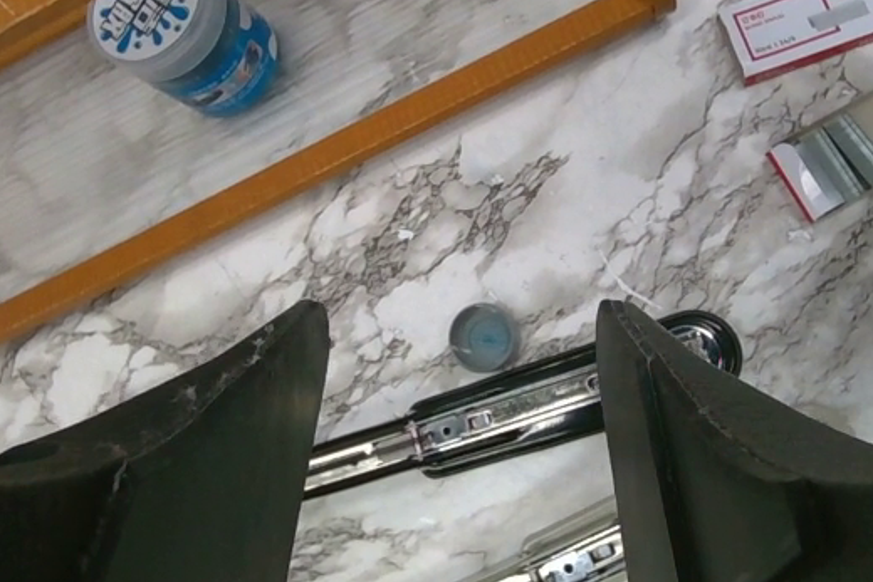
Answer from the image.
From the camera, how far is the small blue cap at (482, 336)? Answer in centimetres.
34.1 cm
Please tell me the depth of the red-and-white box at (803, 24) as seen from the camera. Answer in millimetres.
343 mm
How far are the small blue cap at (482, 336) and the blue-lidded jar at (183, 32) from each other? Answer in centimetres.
19.5 cm
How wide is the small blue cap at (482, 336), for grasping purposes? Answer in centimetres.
3.4 cm
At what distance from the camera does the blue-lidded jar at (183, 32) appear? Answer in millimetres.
330 mm
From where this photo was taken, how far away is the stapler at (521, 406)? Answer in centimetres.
32.1 cm
